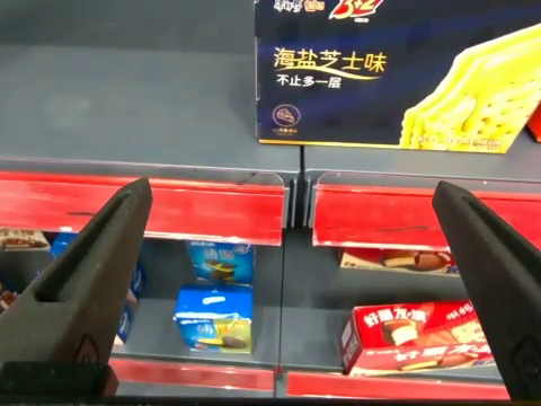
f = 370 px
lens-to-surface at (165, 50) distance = 316 mm
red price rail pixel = (192, 209)
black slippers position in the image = No black slippers in view
